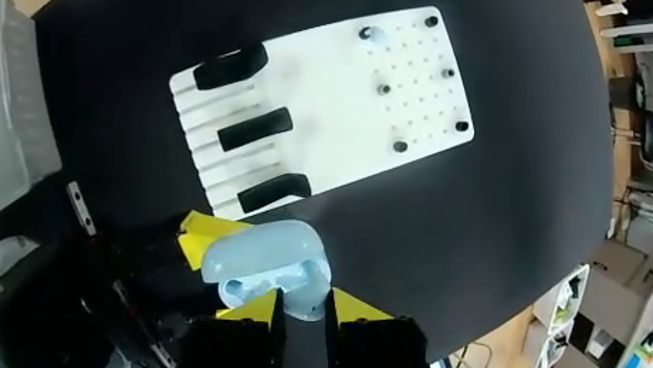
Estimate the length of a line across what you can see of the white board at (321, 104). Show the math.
Physical size ≈ 15.5 cm
Edges: (299, 33), (347, 182)
Size in the image = √((347 − 299)² + (182 − 33)²) = 157 px
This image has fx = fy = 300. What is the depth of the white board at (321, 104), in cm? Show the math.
Depth = focal length × physical size / size in the image = 300 × 15.5 / 157 = 29.6 cm
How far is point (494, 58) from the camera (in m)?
0.302
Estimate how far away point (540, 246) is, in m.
0.370
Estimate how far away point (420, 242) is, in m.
0.334
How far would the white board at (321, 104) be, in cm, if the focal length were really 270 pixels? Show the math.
Depth = focal length × physical size / size in the image = 270 × 15.5 / 157 = 26.7 cm
